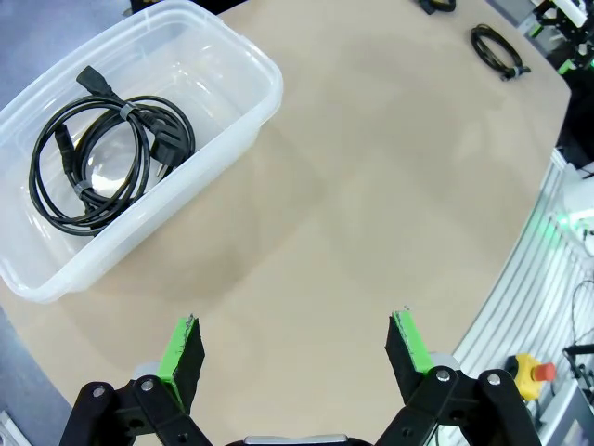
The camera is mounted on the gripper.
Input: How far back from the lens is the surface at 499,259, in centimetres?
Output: 44.2 cm
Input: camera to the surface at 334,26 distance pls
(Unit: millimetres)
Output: 500 mm
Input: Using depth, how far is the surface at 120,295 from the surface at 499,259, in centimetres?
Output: 51.5 cm
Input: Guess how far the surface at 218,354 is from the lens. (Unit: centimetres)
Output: 33.9 cm
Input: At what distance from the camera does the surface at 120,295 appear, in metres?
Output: 0.335 m
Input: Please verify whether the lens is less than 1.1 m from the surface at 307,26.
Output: yes
